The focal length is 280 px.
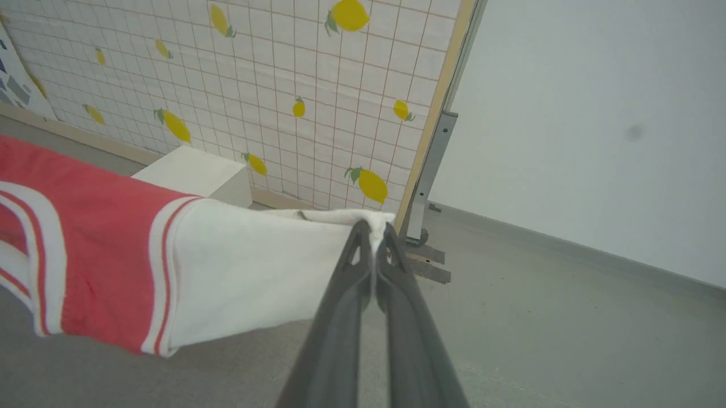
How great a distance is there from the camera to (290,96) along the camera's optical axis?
635mm

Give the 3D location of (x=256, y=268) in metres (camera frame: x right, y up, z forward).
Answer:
(-0.058, -0.036, 0.151)

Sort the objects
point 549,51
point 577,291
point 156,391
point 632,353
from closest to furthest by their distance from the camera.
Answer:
point 156,391 < point 549,51 < point 632,353 < point 577,291

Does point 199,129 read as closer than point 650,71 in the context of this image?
No

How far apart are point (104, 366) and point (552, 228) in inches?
45.24

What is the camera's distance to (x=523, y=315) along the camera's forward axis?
738 mm

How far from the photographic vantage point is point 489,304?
74.9 cm

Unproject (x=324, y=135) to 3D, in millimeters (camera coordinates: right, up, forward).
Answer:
(-91, 161, 671)

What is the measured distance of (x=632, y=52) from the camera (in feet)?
1.769

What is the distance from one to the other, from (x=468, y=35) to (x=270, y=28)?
0.392m

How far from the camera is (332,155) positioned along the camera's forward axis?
0.701 metres

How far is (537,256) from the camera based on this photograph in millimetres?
887

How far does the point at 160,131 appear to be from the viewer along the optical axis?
827 millimetres

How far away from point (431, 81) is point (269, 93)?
14.38 inches

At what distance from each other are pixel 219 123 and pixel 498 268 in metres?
0.895

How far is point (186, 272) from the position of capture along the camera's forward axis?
0.491 ft

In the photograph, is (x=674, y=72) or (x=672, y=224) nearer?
(x=674, y=72)

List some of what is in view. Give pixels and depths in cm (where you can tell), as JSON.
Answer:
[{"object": "metal stand", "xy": [427, 182], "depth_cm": 80.2}, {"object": "white box", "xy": [195, 173], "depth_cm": 75.1}, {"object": "garment", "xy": [102, 249]}]
